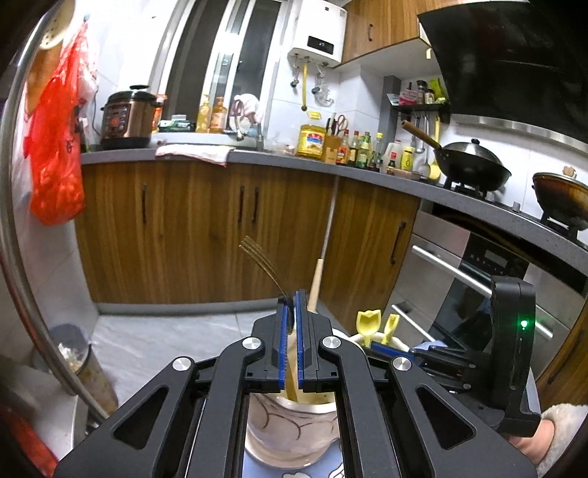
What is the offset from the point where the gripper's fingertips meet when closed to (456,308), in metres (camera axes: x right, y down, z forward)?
(0.451, 0.147, 0.365)

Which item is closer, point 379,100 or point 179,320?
point 179,320

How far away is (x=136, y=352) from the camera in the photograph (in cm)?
71.5

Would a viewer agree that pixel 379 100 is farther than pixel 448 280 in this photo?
Yes

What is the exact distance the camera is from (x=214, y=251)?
3.059ft

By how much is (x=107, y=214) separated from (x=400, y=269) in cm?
111.9

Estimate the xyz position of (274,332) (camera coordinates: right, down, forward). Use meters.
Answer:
(-0.008, 0.037, 0.088)

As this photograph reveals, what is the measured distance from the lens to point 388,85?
1.179 metres

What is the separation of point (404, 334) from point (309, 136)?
45.95 inches

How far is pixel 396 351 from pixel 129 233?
3.164 ft

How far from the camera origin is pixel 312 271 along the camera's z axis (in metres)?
1.182

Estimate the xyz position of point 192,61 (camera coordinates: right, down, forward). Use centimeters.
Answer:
(-69.9, -123.9, 105.6)

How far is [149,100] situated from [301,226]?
0.944 meters

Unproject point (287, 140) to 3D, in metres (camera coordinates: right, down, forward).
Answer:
(-0.045, -0.650, 1.329)

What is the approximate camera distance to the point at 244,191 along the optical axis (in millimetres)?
887

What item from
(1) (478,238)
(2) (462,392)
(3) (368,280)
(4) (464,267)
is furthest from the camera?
(3) (368,280)

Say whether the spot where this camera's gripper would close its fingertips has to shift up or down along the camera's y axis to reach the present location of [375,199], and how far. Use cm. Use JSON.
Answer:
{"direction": "up", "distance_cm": 20.1}

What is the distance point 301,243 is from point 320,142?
66.7 cm

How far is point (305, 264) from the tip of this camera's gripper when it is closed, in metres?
1.019

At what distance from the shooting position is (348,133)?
123.9cm

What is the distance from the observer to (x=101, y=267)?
0.729m

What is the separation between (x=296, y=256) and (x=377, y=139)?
82.7 cm

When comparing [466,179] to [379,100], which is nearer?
[466,179]

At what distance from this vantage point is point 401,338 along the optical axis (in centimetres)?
64.8

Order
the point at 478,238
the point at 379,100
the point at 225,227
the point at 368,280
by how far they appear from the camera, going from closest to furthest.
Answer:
the point at 478,238
the point at 368,280
the point at 225,227
the point at 379,100

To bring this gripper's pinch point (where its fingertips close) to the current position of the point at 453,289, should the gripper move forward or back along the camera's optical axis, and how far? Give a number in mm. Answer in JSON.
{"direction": "forward", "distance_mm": 377}

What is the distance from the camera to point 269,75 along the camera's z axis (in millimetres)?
1300
